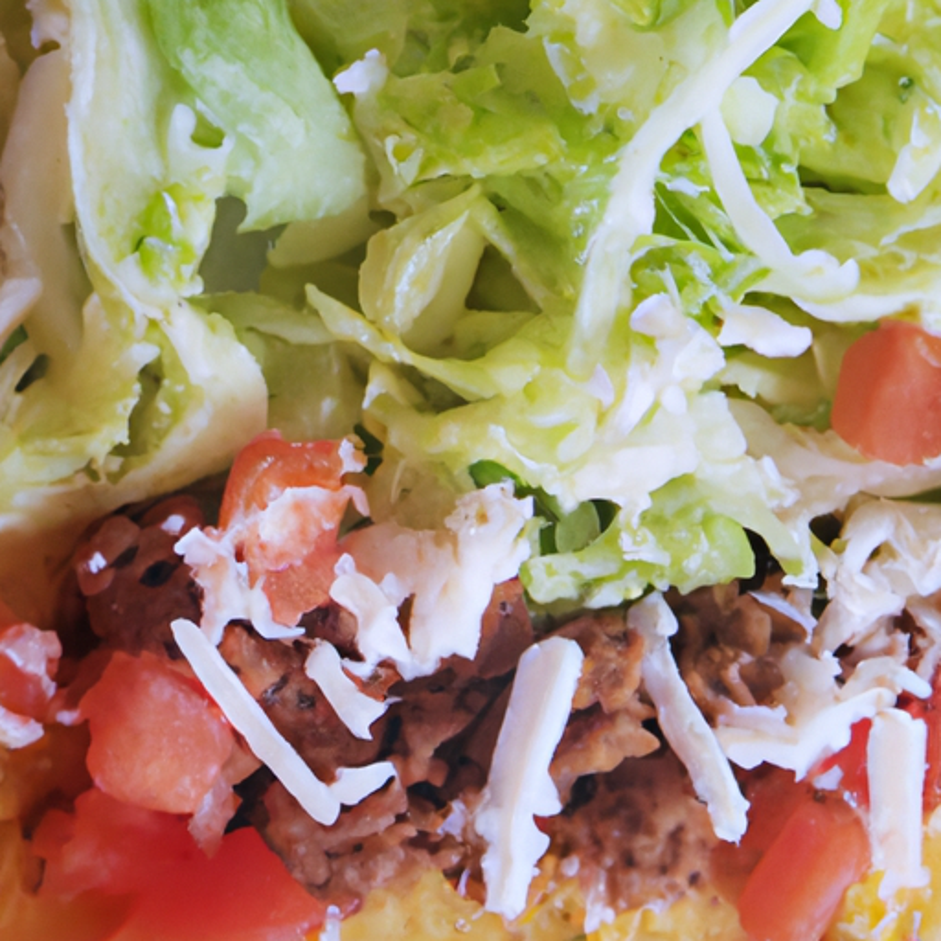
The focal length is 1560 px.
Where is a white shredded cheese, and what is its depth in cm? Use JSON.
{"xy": [526, 770], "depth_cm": 13.2}
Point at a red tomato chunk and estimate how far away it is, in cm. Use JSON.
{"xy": [153, 736], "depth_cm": 12.6}
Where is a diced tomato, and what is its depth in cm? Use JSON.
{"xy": [293, 532], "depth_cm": 12.9}
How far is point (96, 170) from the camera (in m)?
0.124
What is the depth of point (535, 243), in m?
0.135
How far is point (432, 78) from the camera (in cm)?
12.9
